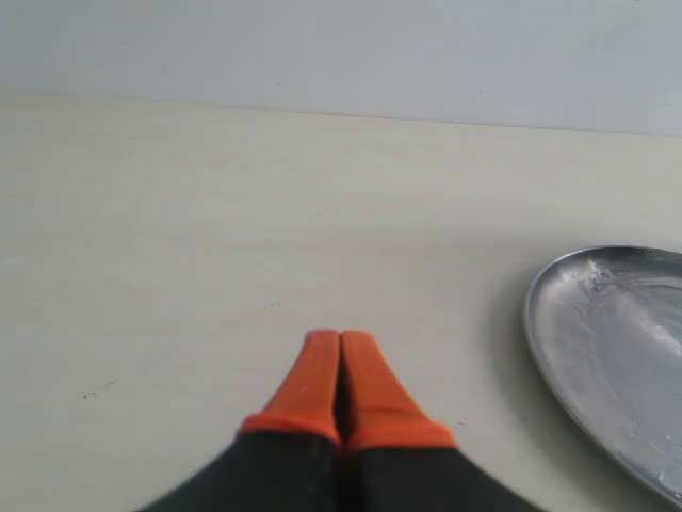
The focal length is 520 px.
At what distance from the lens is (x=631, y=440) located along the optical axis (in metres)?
0.30

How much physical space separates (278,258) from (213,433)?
0.515 ft

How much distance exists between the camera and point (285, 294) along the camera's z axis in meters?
0.38

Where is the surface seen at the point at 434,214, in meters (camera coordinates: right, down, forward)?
(0.089, -0.016, 0.490)

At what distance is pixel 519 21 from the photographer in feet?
1.96

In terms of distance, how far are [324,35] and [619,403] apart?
1.522ft

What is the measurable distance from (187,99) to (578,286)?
47.6 centimetres

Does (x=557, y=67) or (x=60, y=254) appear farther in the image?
(x=557, y=67)

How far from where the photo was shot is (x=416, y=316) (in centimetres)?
37.7

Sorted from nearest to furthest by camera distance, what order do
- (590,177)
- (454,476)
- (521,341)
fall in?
1. (454,476)
2. (521,341)
3. (590,177)

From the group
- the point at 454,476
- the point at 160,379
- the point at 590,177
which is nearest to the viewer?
the point at 454,476

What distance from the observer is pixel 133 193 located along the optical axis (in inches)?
18.61

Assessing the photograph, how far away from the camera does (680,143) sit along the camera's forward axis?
2.233 ft

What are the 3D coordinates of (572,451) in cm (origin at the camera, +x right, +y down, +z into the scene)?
(13.2, 12.4, 29.9)

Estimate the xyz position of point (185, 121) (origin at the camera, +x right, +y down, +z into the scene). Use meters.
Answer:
(-0.176, -0.127, 0.604)

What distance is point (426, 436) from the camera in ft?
0.25

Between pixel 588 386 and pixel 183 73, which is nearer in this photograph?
pixel 588 386

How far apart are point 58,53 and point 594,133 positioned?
65.2cm

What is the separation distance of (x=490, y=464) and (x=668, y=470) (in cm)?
9.9

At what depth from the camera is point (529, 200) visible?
1.735 ft

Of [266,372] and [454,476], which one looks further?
[266,372]

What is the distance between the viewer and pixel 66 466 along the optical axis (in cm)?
26.8

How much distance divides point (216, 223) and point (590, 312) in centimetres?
30.3
